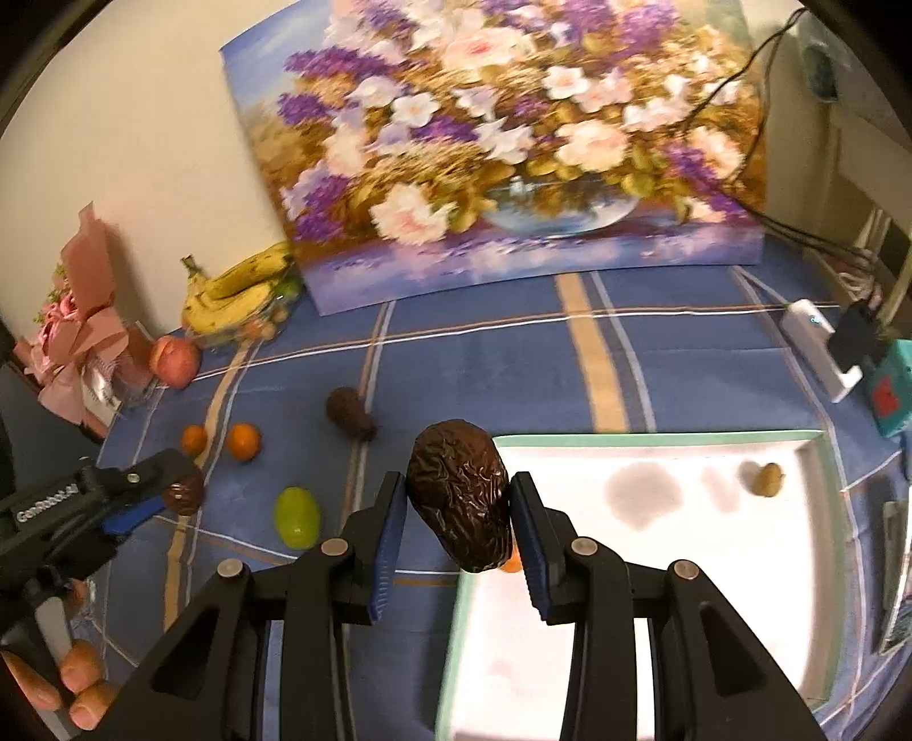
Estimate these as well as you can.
the white tray vs the orange at (242, 436) farther: orange
estimated width of the wrinkled dark fruit at (457, 479) (centimeters): 3
the wrinkled dark fruit at (457, 479) camera depth (centimeters): 11
